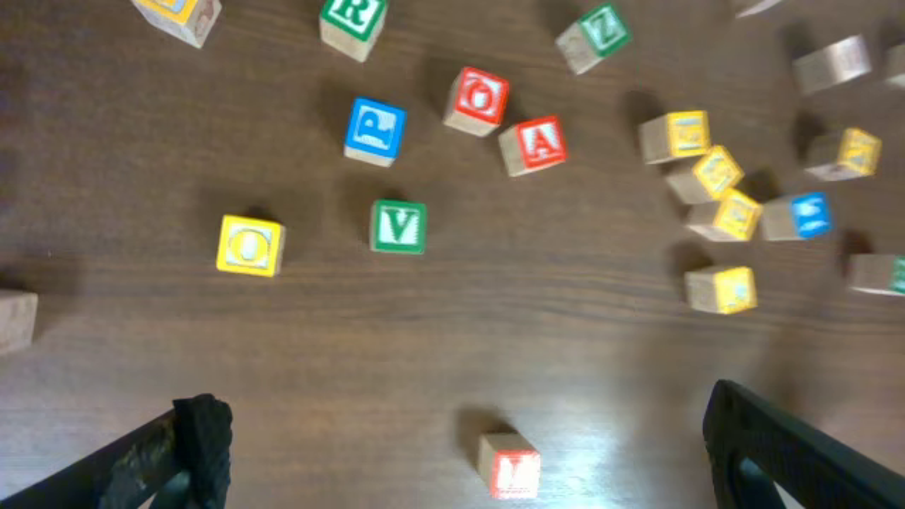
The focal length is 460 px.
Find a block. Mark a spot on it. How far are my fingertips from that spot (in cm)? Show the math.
Where the fingertips would meet: pixel (448, 418), depth ≈ 9.5 cm
Block: pixel (252, 238), depth ≈ 25.6 cm
Ahead = object depth − fingertip depth = 25.6 − 9.5 = 16.1 cm
Right of the fingertips ≈ -11.1 cm
Down from the fingertips ≈ -4.4 cm
Total distance = √(ahead² + right² + down²) = √(16.1² + (-11.1)² + (-4.4)²) = 20.0 cm
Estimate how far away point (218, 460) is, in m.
0.09
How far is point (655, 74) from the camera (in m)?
0.36
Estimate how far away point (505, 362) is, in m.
0.33
